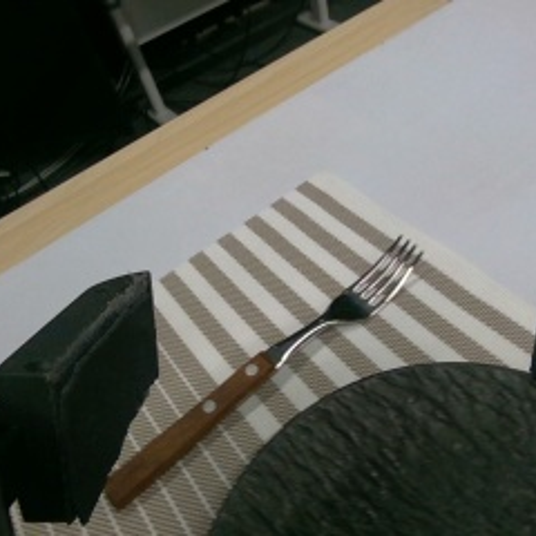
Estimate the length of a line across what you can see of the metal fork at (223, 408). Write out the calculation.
True span ≈ 21.2 cm
Edge pixels: (110, 502), (418, 250)
Span in pixels = sqrt((418 - 110)^2 + (502 - 250)^2) = 398 px
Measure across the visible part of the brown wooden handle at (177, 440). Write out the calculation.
True span ≈ 9.9 cm
Edge pixels: (108, 499), (271, 363)
Span in pixels = sqrt((271 - 108)^2 + (499 - 363)^2) = 212 px
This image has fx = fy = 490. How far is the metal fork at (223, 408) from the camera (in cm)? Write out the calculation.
Distance = focal length * true span / span in pixels = 490 * 21.2 / 398 = 26.1 cm
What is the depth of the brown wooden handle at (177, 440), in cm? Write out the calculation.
Distance = focal length * true span / span in pixels = 490 * 9.9 / 212 = 22.9 cm
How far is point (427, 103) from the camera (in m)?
0.39
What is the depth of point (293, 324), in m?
0.28
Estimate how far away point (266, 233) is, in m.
0.33
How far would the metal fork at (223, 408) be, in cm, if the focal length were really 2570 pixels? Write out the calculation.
Distance = focal length * true span / span in pixels = 2570 * 21.2 / 398 = 136.9 cm
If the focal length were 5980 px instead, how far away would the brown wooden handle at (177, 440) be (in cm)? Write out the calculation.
Distance = focal length * true span / span in pixels = 5980 * 9.9 / 212 = 279.3 cm
